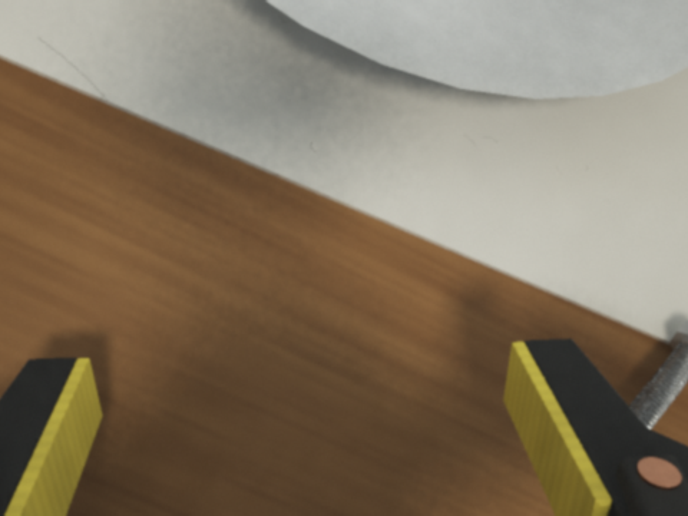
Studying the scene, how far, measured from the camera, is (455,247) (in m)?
0.140

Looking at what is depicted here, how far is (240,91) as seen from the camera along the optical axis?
0.436 feet

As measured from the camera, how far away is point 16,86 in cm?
12.0

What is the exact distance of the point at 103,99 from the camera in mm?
124

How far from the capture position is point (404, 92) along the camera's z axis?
0.477 ft

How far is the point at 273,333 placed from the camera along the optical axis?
0.409ft

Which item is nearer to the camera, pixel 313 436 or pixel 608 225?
pixel 313 436

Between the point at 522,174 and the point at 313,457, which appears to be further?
the point at 522,174

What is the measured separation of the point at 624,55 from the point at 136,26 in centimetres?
10.2

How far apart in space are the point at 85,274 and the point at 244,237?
31 millimetres

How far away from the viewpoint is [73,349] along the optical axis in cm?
11.3

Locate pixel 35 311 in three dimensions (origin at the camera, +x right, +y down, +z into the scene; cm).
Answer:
(-5.5, 1.0, 11.2)

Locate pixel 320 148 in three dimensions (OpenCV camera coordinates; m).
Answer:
(-0.005, -0.023, 0.136)

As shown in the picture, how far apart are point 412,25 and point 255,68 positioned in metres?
0.033

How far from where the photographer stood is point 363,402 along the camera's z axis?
0.127 m

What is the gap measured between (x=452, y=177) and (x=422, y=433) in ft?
0.181
